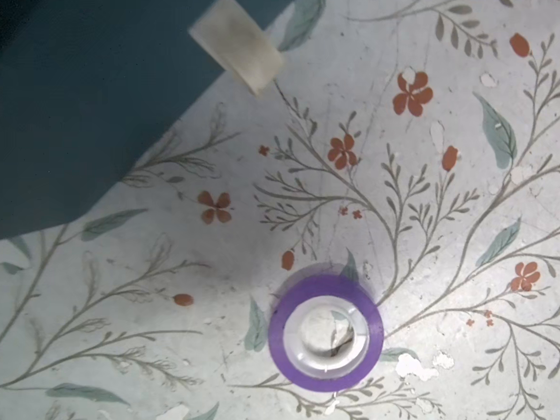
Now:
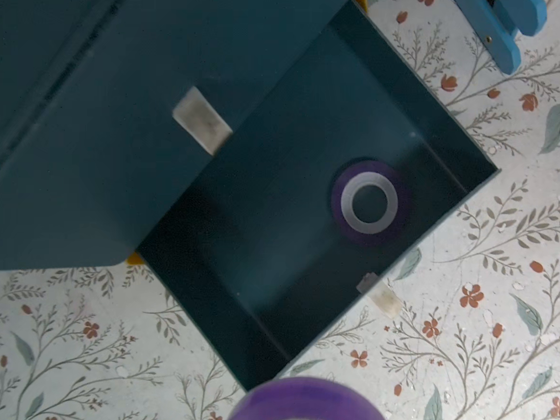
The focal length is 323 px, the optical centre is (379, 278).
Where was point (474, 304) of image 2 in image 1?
[415, 110]
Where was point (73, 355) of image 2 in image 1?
out of view
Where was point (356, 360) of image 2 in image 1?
[210, 211]
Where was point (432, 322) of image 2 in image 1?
[345, 140]
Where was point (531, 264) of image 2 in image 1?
[512, 40]
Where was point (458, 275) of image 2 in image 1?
[392, 50]
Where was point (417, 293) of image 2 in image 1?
[319, 82]
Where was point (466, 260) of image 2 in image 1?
[408, 20]
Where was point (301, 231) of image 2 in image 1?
out of view
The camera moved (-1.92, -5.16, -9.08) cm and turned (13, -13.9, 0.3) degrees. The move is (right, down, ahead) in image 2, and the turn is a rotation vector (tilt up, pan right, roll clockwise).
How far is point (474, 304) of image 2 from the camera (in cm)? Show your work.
Match in image 1: (415, 110)
Lens distortion: small, but non-square pixels can throw off triangulation
Depth by eye ≈ 22.8 cm
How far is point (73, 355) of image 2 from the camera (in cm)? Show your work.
Match in image 1: out of view, so can't triangulate
Depth by eye ≈ 27.3 cm
